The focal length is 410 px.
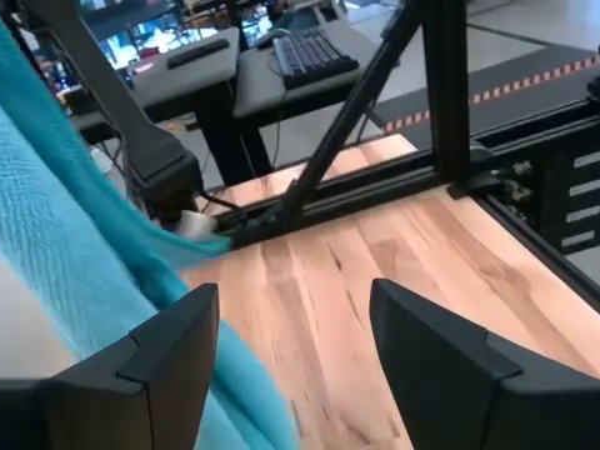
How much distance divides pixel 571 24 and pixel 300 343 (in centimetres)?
376.9

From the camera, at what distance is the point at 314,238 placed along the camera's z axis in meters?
0.520

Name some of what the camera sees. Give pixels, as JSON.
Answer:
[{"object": "towel", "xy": [48, 238]}]

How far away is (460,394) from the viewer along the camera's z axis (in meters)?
0.070

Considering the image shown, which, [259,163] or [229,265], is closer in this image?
[229,265]

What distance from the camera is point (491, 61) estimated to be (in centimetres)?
302.5

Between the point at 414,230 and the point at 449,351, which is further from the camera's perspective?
the point at 414,230

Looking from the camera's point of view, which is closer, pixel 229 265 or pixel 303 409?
pixel 303 409

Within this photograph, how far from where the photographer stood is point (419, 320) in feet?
0.270

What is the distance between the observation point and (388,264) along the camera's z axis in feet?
1.478

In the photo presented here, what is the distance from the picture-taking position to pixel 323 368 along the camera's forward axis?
0.363 metres

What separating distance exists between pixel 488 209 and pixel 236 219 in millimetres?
313

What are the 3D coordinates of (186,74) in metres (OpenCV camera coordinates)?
(-0.273, -0.363, 0.956)

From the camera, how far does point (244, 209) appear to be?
1.906ft

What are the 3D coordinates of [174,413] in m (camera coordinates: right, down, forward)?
(-0.021, 0.031, 0.065)

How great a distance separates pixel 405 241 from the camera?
0.475m

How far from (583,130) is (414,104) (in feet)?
7.615

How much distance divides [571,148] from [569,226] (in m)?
0.126
